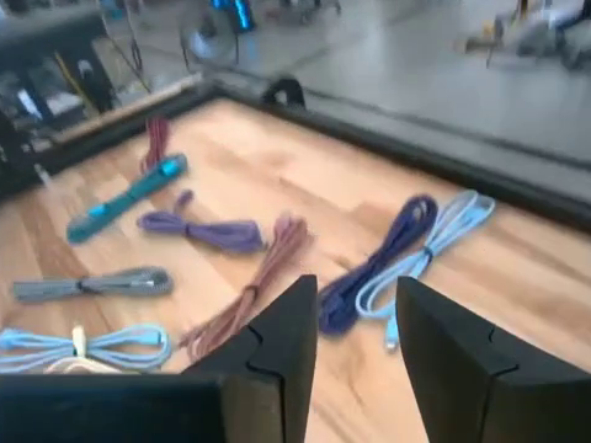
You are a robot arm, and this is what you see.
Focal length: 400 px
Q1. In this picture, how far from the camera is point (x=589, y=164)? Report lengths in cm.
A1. approximately 165.0 centimetres

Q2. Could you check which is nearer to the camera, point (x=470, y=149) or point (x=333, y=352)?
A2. point (x=333, y=352)

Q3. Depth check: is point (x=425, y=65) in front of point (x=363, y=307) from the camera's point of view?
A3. no

